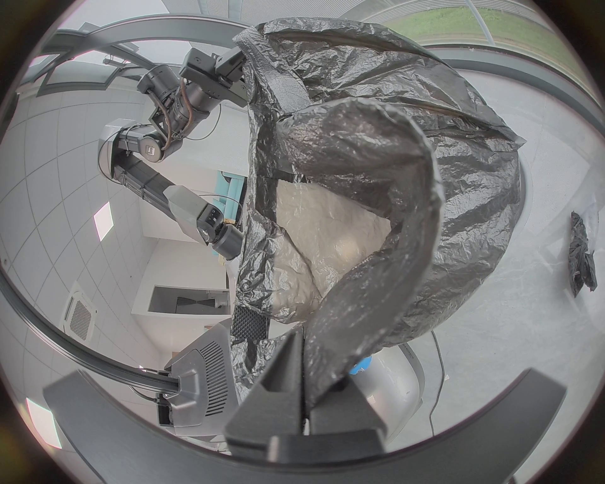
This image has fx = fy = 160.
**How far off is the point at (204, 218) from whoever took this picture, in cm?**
36.4

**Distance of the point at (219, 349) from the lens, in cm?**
19.7

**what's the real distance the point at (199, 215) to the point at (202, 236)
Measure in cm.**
5.4

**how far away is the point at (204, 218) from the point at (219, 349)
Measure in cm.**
29.9

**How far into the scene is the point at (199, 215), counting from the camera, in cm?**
35.8

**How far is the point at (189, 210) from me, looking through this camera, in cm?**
34.6

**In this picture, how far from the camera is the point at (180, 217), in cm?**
35.0

